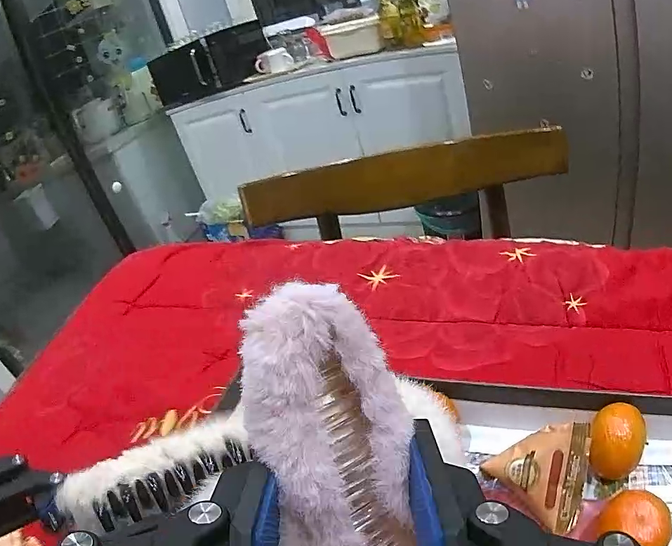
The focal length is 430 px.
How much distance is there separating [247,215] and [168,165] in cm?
165.9

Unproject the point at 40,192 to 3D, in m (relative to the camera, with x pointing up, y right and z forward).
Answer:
(0.355, -1.172, 1.413)

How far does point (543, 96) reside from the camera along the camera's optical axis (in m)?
0.894

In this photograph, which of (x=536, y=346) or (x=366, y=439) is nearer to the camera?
(x=366, y=439)

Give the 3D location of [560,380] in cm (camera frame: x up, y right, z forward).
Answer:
(-6.7, 14.7, 24.9)

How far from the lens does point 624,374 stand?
0.234 m

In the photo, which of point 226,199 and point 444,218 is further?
point 226,199

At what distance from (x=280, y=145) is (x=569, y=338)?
163.2 centimetres

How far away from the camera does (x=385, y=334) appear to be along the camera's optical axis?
0.328 m

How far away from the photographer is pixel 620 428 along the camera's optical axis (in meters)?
0.166

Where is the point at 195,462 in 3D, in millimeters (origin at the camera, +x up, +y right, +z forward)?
(-75, -57, 156)

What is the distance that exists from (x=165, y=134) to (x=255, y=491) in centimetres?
224.6

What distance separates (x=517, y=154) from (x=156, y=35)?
2.049m

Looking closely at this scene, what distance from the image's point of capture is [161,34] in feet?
6.169

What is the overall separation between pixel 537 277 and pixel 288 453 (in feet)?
0.967

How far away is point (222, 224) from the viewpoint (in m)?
1.902

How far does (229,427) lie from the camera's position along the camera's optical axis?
17.7 centimetres

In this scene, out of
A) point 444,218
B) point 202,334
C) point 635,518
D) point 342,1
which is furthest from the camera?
point 342,1

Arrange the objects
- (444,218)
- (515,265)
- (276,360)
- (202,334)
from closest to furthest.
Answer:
(276,360), (515,265), (202,334), (444,218)

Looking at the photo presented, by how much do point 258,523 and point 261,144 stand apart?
182.6 cm

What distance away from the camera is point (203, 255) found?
52.0cm

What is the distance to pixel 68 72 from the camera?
1.436 meters

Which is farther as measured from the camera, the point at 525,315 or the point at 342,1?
the point at 342,1
